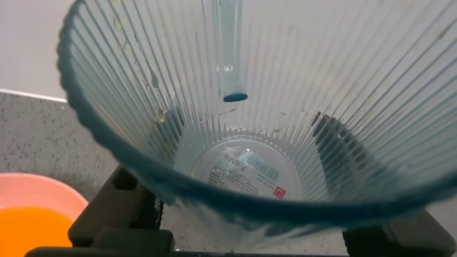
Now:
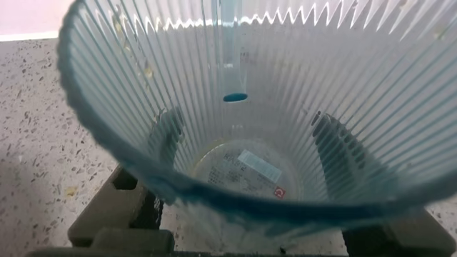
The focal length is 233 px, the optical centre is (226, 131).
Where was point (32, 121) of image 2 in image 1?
[101, 162]
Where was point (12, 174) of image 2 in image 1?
[91, 191]
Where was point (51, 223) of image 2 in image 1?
hidden
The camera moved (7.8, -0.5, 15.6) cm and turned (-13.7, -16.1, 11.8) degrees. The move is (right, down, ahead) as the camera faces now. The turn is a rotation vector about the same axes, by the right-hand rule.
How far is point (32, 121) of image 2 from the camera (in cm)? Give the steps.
Match in image 1: (101, 162)
Lens distortion: small
With the camera's turn undone = (101, 162) rotated by (13.7, 16.1, -11.8) degrees = (179, 122)
Shift in x = 179 - 32 = 147 px
Pixels from centre = 179 - 226 = -47 px
Depth = (focal length × move right - pixels from centre × move ahead) / shift = (233 × 7.8 - (-47) × 15.6) / 147 = (1817.4 - (-733.2)) / 147 = 2550.6 / 147 = 17.4 cm
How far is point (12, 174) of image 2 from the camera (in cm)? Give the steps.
Match in image 1: (91, 191)
Lens distortion: small
With the camera's turn undone = (91, 191) rotated by (13.7, 16.1, -11.8) degrees = (178, 147)
Shift in x = 178 - 12 = 166 px
Pixels from centre = 178 - 226 = -48 px
Depth = (focal length × move right - pixels from centre × move ahead) / shift = (233 × 7.8 - (-48) × 15.6) / 166 = (1817.4 - (-748.8)) / 166 = 2566.2 / 166 = 15.5 cm
